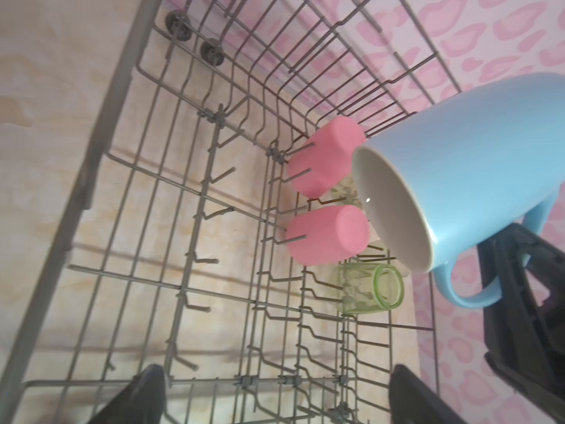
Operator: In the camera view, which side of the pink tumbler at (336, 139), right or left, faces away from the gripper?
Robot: right
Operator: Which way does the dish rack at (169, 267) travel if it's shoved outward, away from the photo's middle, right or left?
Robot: left
